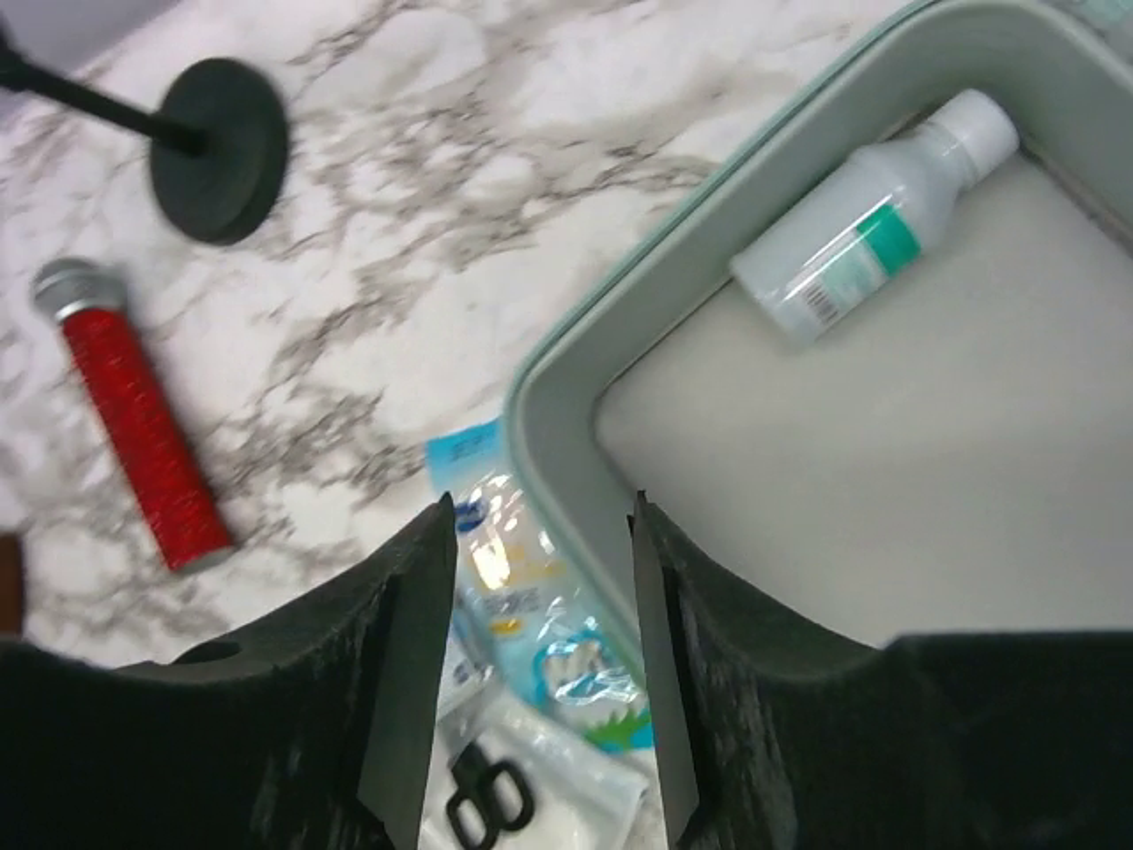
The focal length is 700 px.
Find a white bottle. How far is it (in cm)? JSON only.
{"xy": [878, 211], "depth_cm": 24.2}
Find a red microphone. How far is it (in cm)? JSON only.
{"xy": [80, 293], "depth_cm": 44.7}
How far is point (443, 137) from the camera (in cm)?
37.3
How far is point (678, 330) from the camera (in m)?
0.316
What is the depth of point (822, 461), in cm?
29.1
